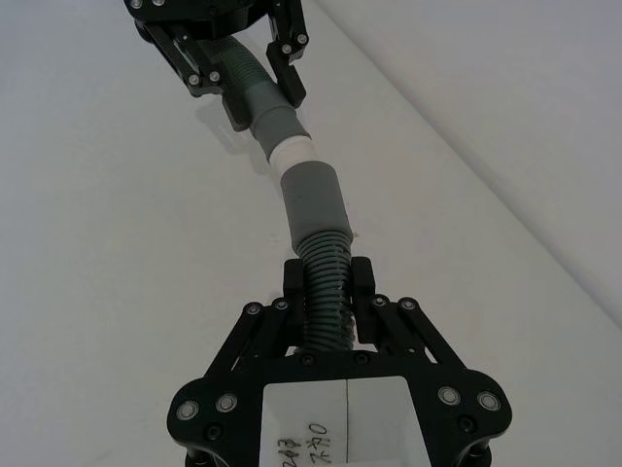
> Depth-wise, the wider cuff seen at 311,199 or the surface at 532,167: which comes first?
wider cuff seen at 311,199
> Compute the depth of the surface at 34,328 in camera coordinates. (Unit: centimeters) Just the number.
20.2
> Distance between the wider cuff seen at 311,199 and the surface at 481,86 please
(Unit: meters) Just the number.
0.250
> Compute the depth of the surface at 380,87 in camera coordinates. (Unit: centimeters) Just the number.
36.8
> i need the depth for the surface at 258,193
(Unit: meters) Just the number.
0.275
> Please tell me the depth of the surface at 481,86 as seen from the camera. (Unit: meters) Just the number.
0.333
